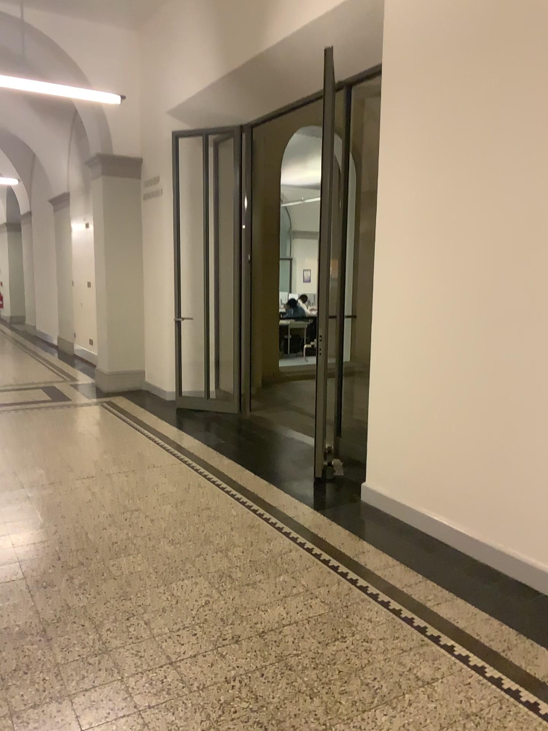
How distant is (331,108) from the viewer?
4336 millimetres

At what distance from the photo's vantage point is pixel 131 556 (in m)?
3.34

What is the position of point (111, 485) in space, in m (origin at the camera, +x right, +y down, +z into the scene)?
(-1.17, 0.93, 4.43)

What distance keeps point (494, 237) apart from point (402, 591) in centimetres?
186

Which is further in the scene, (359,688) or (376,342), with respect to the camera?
(376,342)

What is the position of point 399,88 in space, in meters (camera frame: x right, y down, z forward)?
(0.77, -1.63, 3.70)

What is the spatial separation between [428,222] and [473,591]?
2041mm

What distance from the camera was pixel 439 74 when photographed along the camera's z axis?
344 cm

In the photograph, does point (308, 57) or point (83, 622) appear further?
point (308, 57)

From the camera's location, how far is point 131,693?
2260 mm

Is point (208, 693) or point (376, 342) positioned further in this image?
point (376, 342)

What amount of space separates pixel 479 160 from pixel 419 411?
1.49m

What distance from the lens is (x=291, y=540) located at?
3607mm

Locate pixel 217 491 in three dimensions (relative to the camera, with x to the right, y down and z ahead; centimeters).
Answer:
(-40, 96, 439)

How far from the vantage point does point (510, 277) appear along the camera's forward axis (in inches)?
123

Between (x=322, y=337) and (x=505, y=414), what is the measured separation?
1.59 meters

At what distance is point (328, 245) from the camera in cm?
441

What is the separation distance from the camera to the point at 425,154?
141 inches

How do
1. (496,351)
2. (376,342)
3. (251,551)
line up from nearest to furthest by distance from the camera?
(496,351), (251,551), (376,342)

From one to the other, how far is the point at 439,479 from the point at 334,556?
2.60 feet

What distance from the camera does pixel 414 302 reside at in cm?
376

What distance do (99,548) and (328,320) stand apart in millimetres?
2184

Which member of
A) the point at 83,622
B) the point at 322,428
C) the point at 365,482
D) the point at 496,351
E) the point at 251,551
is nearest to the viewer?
the point at 83,622
